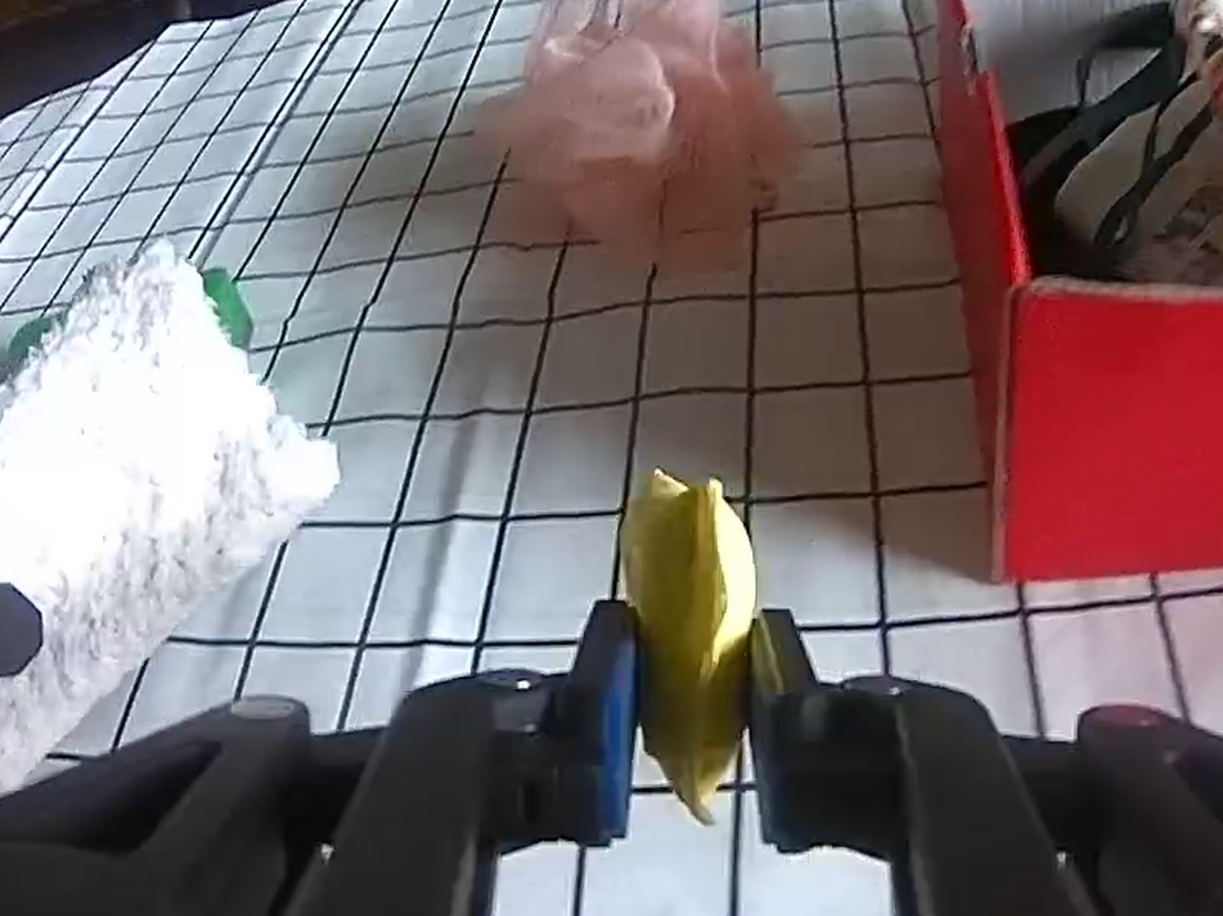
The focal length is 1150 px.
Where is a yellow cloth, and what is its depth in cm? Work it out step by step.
Position in the image: (684, 547)
Edge pixels: (641, 647), (747, 647)
Size in pixels = 747 - 641 = 106 px
True size ≈ 1.2 cm
Distance from the camera = focal length * true size / size in pixels = 1150 * 1.2 / 106 = 13.0 cm
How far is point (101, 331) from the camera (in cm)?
21.2
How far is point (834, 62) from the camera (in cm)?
50.7
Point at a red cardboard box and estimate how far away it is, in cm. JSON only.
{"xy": [1160, 429], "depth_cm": 24.4}
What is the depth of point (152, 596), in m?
0.206
